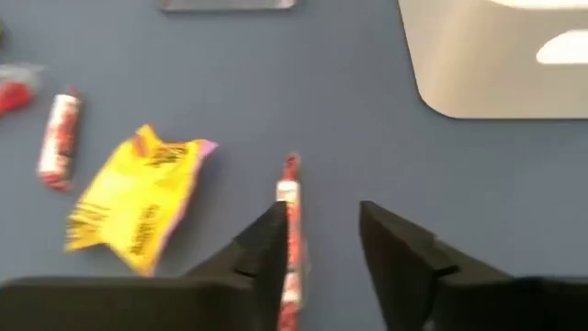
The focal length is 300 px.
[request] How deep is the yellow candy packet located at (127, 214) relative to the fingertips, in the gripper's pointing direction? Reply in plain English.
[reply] Ignoring sideways offset, the yellow candy packet located at (127, 214) is ahead of the fingertips along the tool axis by 3.2 centimetres.
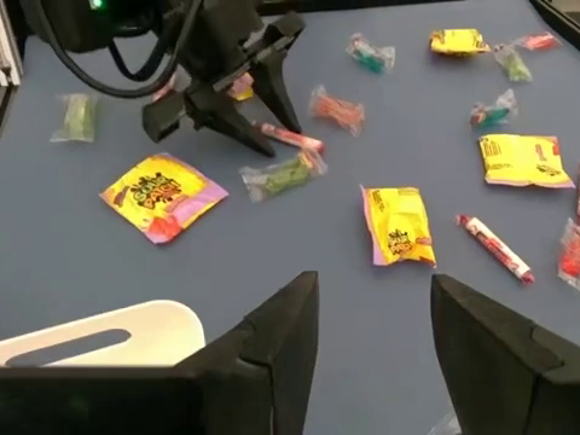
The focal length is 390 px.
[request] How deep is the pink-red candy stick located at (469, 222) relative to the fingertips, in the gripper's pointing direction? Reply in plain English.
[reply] Ignoring sideways offset, the pink-red candy stick located at (469, 222) is ahead of the fingertips along the tool axis by 22.2 centimetres.
